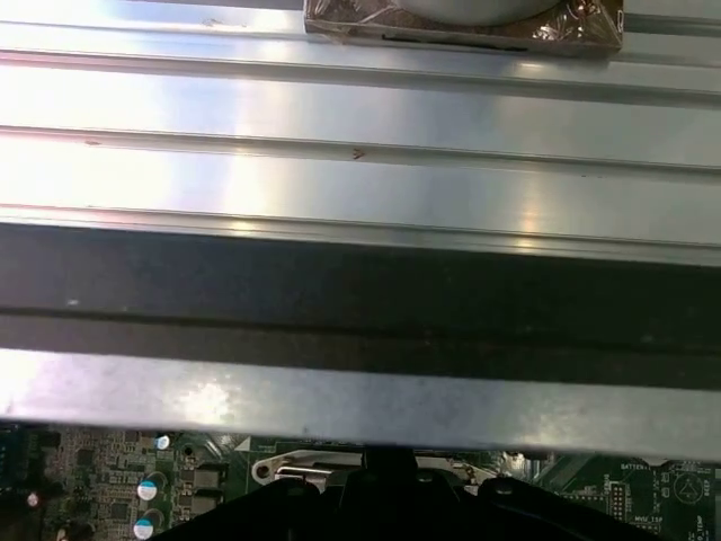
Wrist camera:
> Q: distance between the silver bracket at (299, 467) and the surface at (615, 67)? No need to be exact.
~248 mm
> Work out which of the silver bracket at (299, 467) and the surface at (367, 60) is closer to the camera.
The silver bracket at (299, 467)
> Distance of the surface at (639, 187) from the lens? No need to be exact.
~224 mm
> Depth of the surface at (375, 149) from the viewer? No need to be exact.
~228 mm
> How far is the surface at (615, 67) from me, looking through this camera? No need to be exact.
~228 mm
